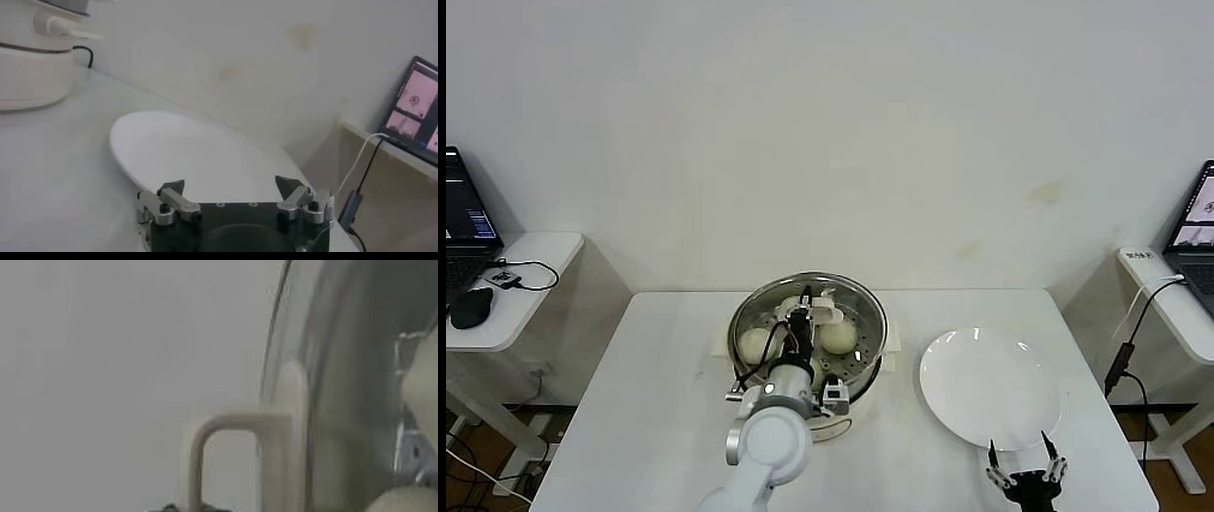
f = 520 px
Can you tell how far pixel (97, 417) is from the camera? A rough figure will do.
51 centimetres

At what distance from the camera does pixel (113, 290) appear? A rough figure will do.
51 centimetres

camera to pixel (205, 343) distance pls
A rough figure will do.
52 centimetres

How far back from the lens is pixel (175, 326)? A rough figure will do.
51 centimetres

